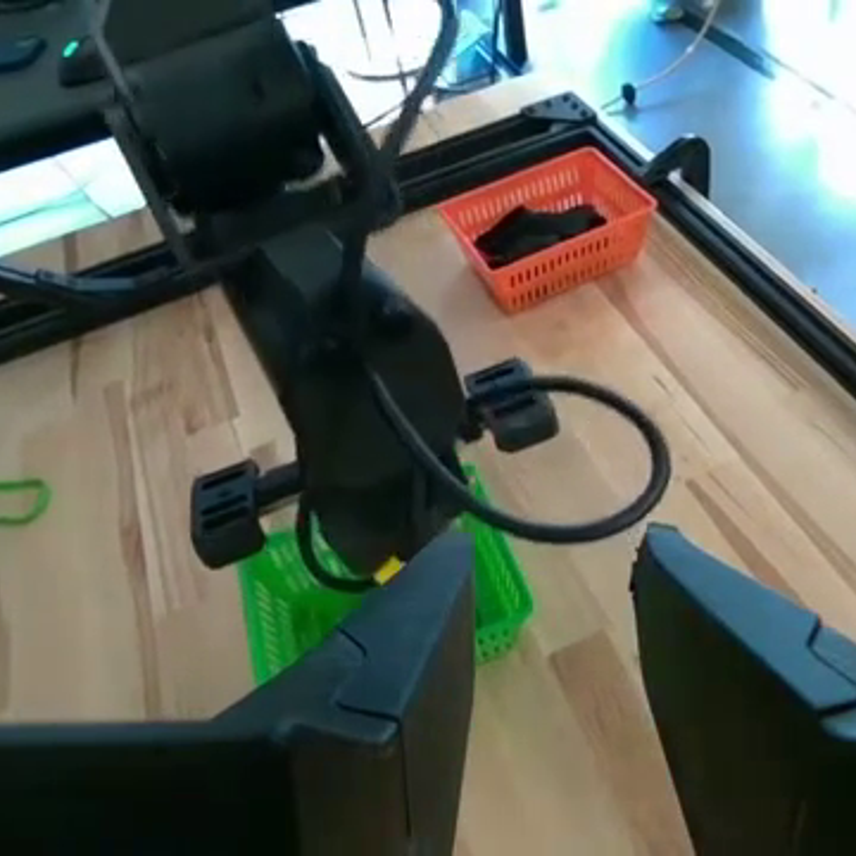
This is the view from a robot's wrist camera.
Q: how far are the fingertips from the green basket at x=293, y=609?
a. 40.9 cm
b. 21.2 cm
a.
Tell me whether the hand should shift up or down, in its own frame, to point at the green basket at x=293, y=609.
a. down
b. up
a.
